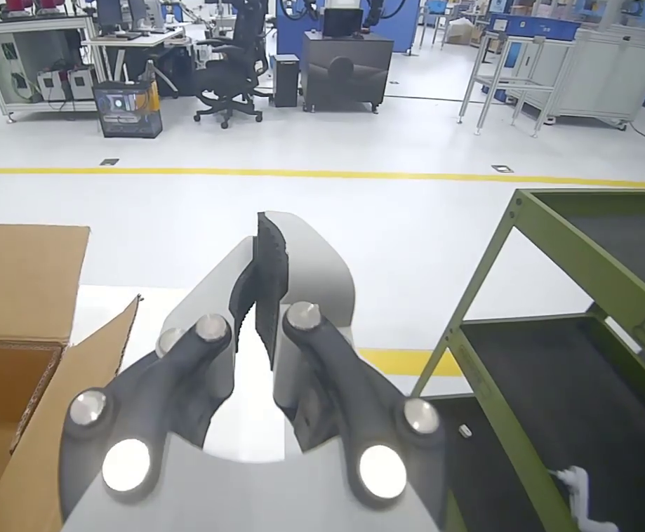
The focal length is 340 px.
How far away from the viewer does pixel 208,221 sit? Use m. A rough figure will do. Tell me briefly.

It's 1.8 m away.

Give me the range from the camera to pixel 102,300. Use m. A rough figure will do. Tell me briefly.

Depth: 0.5 m.

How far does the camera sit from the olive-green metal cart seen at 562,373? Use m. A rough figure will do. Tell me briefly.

The olive-green metal cart seen at 562,373 sits about 0.8 m away.

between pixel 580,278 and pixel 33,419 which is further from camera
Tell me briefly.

It's pixel 580,278.

